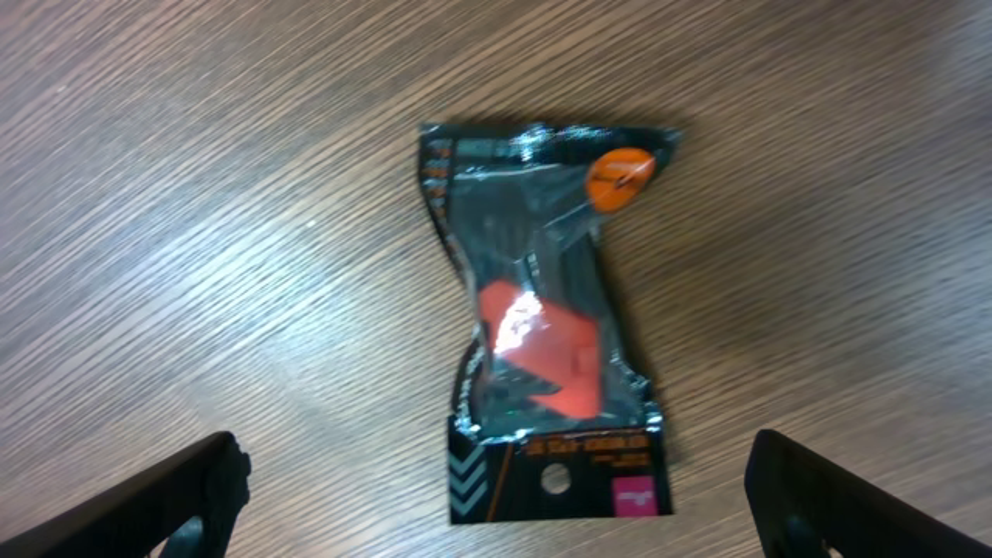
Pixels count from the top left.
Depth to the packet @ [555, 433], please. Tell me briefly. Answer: Looks like 7 in.
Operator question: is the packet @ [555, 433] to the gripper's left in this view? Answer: No
